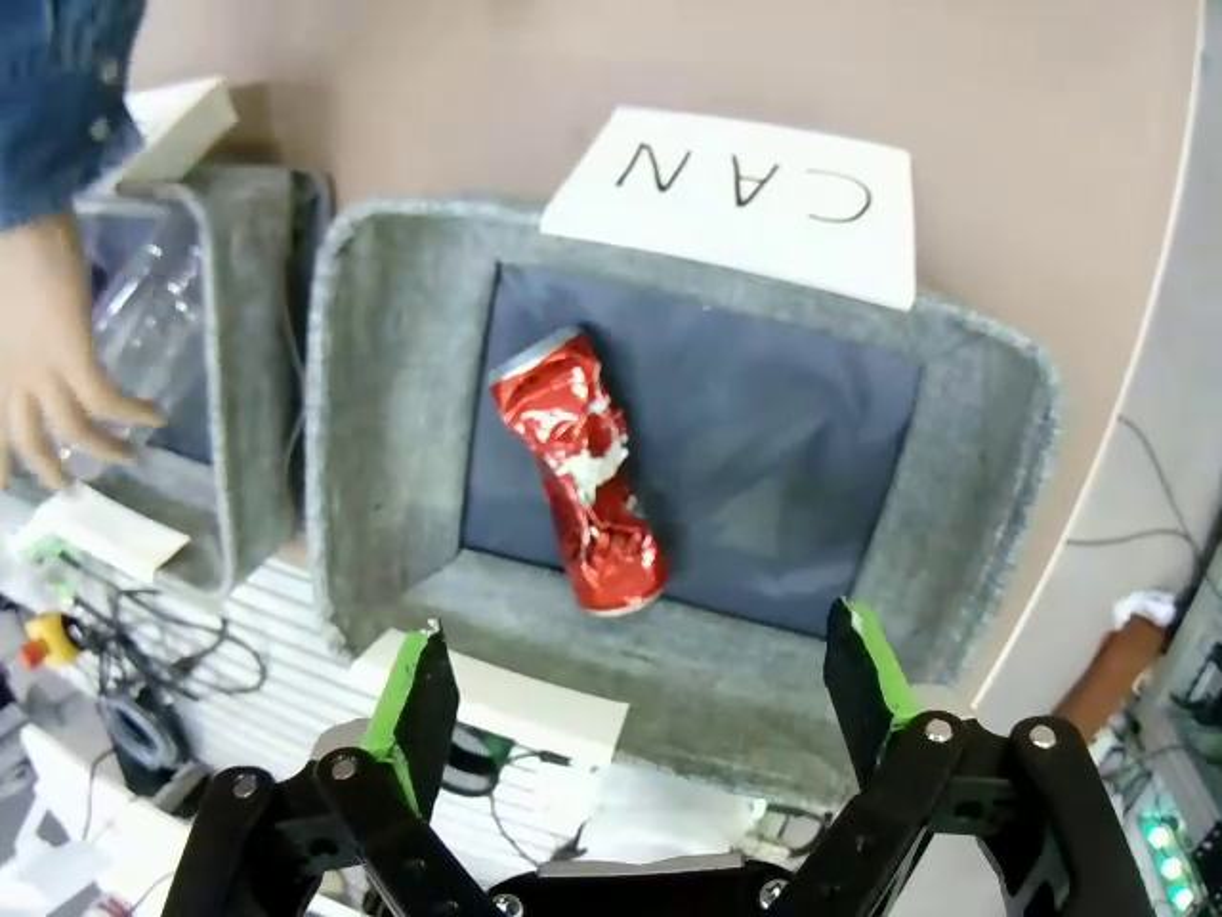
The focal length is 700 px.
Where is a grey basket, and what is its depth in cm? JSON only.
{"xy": [732, 707], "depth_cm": 34.5}
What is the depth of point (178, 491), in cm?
40.7
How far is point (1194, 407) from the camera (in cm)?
100.7
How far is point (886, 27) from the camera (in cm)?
25.8
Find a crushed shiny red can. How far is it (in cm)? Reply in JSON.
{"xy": [548, 392], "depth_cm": 29.8}
